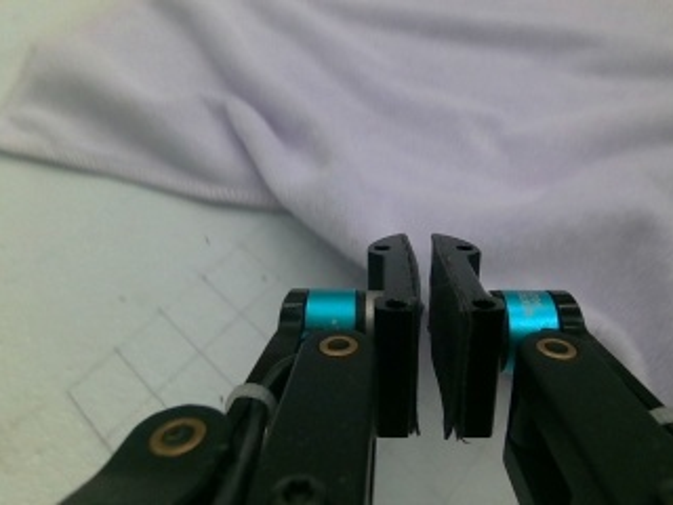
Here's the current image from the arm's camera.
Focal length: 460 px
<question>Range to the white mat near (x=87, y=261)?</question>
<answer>0.194 m.</answer>
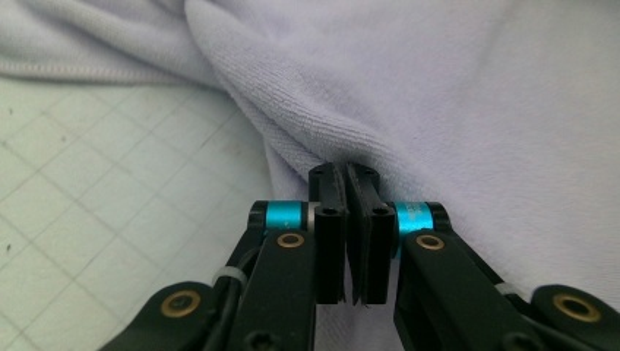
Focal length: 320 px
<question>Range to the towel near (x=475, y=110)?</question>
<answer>0.147 m.</answer>
